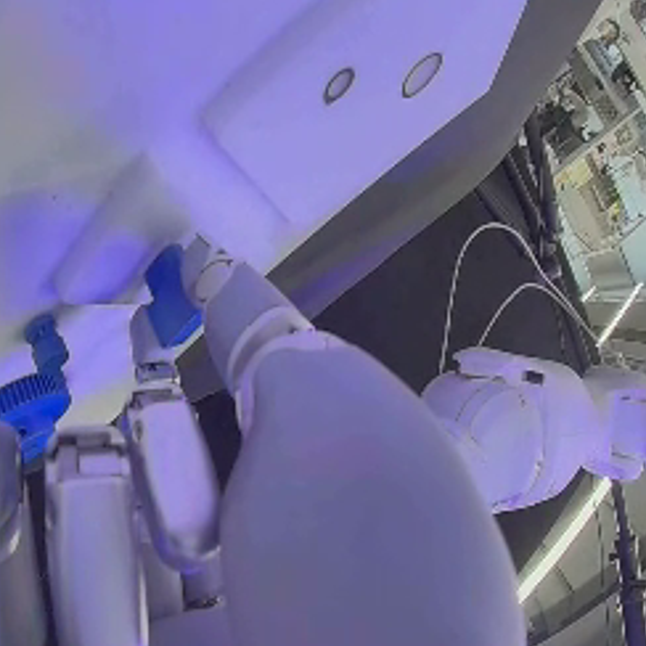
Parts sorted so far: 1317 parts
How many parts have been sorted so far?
1317 parts

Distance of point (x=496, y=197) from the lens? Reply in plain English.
Point (x=496, y=197) is at a depth of 676 mm.

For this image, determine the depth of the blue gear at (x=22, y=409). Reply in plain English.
The distance from the camera to the blue gear at (x=22, y=409) is 119 mm.

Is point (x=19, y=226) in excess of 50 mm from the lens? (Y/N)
Y

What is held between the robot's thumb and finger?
A small blue piece

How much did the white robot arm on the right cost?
The photo can't show that

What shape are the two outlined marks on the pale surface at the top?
Oval

